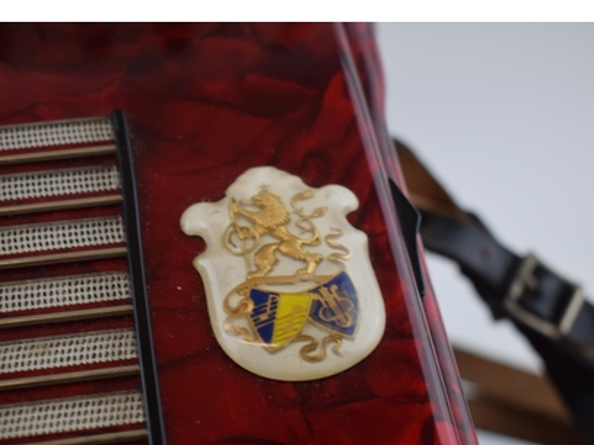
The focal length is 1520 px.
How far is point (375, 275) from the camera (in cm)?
33.2
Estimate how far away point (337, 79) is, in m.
0.36
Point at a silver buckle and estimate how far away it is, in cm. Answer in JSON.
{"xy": [533, 318], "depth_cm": 43.8}
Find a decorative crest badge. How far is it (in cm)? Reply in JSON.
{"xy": [288, 276], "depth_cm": 32.7}
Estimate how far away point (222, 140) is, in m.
0.35
